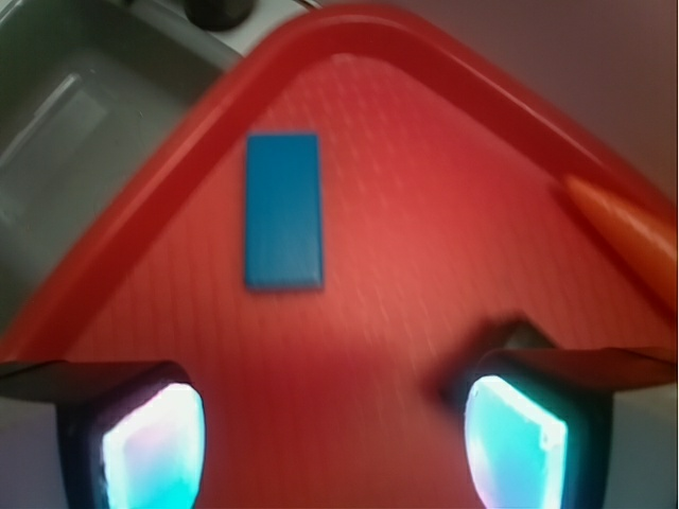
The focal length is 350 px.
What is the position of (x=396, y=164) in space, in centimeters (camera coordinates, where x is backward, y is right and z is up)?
(-19.0, 4.0, 5.2)

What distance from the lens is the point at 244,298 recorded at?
6.71 inches

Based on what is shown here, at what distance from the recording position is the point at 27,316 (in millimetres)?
145

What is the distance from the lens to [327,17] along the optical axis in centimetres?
18.9

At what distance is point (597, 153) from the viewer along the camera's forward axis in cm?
17.7

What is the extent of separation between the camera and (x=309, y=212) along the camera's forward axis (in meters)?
0.17

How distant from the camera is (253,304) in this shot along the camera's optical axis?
0.17 metres

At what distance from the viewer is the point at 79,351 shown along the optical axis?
0.519 ft

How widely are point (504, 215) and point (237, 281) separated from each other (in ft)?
0.48

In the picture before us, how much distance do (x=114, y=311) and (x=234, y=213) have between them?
0.07 metres

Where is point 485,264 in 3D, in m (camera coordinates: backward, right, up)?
(-0.183, 0.086, -0.003)

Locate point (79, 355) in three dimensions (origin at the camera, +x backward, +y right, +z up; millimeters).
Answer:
(-158, -115, -45)

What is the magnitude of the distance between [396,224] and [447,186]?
37mm

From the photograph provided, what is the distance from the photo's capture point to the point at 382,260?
179 millimetres

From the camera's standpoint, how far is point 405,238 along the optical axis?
0.600 feet

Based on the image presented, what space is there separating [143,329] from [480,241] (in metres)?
0.18

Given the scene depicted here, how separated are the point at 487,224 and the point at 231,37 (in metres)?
0.19

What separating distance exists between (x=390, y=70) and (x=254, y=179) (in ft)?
0.35
